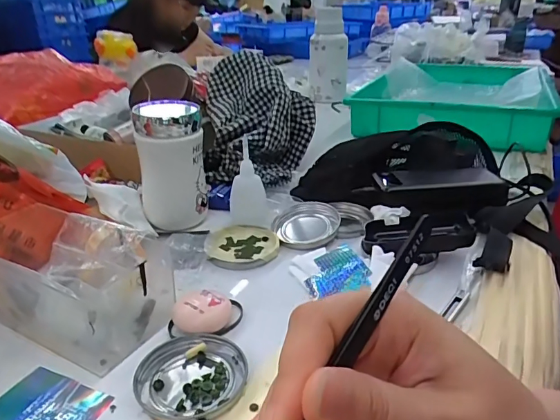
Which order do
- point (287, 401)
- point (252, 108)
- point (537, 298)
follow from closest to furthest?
point (287, 401), point (537, 298), point (252, 108)

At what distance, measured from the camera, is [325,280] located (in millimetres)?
417

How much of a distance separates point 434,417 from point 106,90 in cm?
77.5

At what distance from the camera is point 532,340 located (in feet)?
1.149

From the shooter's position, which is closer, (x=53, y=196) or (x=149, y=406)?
(x=149, y=406)

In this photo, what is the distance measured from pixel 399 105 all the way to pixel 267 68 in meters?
0.257

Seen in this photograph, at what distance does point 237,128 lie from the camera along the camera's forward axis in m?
0.624

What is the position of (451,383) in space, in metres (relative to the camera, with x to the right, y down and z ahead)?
(0.062, 0.062, 0.161)

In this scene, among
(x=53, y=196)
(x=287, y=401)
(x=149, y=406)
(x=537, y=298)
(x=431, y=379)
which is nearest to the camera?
(x=287, y=401)

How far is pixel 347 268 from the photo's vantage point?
0.421m

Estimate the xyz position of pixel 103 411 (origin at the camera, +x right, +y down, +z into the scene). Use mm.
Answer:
(-121, 138, 306)

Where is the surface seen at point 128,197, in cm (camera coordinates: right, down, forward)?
(-18.2, -1.5, 53.7)

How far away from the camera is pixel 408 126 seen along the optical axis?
858 millimetres

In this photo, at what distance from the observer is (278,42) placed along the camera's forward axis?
2.085 metres

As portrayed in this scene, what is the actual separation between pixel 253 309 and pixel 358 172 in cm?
28.3

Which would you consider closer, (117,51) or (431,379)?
(431,379)

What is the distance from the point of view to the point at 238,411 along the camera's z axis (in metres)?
0.304

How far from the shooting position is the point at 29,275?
1.066 feet

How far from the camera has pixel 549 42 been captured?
7.977ft

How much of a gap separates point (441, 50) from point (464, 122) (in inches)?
39.39

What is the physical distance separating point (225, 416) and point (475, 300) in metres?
0.245

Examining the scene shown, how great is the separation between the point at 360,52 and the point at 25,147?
2004 millimetres

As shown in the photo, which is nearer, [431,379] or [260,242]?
[431,379]
